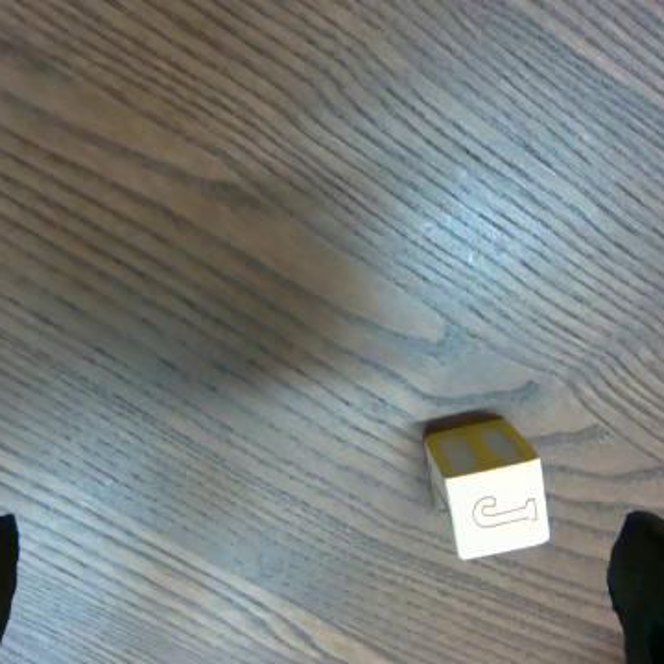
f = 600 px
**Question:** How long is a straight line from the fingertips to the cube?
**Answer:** about 11 cm

